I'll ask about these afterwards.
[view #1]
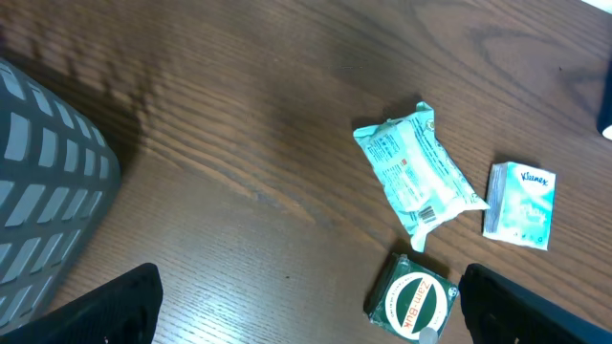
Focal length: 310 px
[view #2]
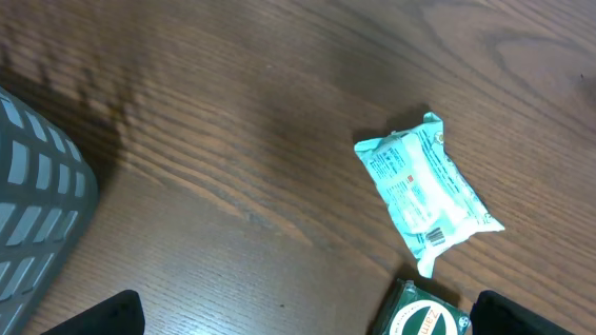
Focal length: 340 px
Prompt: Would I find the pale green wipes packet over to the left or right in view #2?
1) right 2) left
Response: 1

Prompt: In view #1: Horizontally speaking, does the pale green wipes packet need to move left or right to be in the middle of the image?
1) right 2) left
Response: 2

